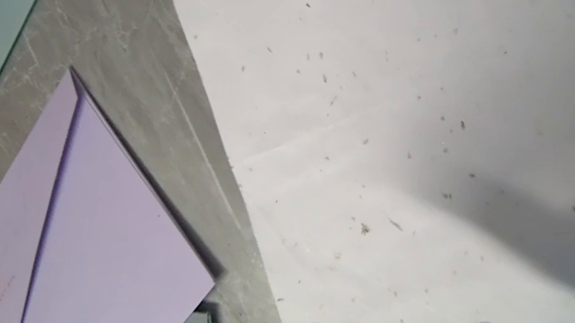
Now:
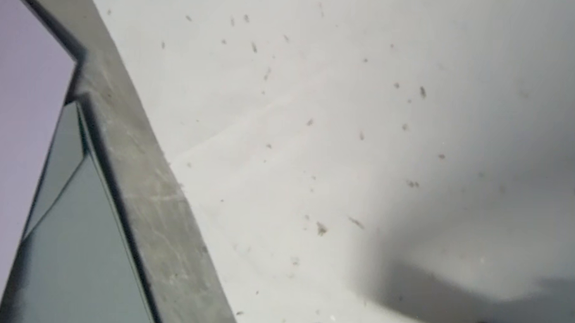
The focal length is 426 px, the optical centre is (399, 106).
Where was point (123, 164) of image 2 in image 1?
out of view
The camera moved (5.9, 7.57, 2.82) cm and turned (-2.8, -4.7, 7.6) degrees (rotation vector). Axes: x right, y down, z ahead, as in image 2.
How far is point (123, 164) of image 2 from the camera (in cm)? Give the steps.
Match in image 1: out of view, so can't triangulate
Depth ≈ 14.6 cm
